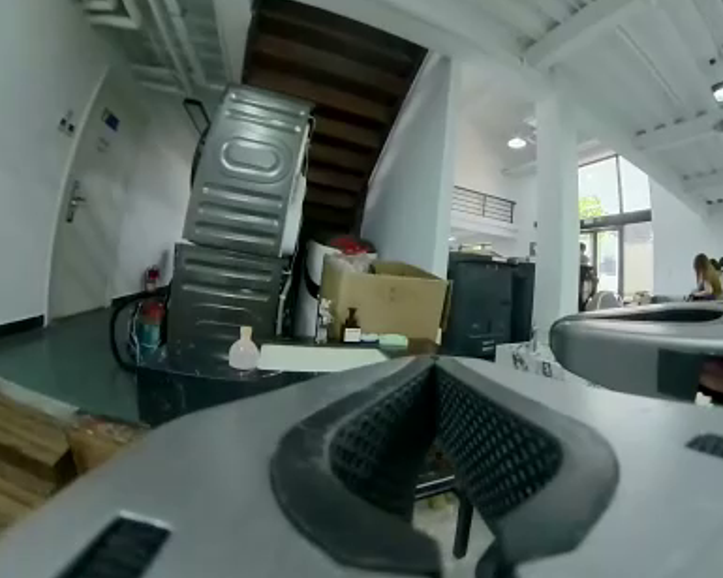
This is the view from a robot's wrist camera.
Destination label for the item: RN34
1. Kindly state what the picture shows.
The picture shows a bright indoor area with stacked grey metal units, a cardboard box and small bottles beneath a staircase, seen from behind a grey gripper.
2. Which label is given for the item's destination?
RN34
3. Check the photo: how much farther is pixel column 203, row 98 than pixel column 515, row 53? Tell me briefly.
1.18 m more distance.
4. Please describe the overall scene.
The view shows an indoor space with white walls, a dark staircase and a closed door on the left. Two large grey metal appliance-like units are stacked near the stairs, beside an open cardboard box and several small containers. Parts of a grey and black device fill the foreground, and large windows are visible on the right.
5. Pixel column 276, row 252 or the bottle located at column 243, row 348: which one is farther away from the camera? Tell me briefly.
Pixel column 276, row 252, I'd say.
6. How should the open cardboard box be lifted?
From underneath, using both hands.
